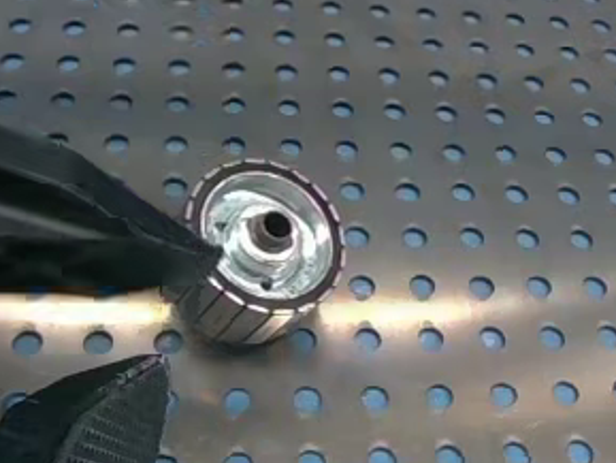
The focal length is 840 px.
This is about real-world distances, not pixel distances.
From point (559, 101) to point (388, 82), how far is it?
5.6 cm

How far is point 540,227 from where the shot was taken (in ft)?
0.78

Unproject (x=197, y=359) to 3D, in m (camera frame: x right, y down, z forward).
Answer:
(-0.026, 0.030, 0.197)

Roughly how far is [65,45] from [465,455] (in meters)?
0.17

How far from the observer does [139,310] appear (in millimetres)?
204

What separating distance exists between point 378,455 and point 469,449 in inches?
0.87

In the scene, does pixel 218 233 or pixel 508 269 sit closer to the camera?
pixel 218 233

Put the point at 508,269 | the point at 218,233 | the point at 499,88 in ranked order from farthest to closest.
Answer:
the point at 499,88 > the point at 508,269 > the point at 218,233

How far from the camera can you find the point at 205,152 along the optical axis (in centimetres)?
23.8

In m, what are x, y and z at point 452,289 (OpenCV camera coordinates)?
(0.038, 0.016, 0.220)

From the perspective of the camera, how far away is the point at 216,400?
19.1 centimetres

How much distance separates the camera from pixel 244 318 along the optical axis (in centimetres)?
18.9

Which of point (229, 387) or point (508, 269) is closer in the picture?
point (229, 387)

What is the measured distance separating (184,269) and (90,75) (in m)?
0.13

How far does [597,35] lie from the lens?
0.980 ft

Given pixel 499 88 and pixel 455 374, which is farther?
pixel 499 88

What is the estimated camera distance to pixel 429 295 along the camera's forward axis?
21.8 cm

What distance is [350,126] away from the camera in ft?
0.82

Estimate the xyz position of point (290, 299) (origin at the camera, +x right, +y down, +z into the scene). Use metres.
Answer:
(-0.004, 0.016, 0.189)

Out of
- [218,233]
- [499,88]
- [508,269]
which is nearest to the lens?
[218,233]

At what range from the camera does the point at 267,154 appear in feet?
0.79

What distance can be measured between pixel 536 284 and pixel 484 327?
0.93 inches

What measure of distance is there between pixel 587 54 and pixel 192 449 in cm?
19.6
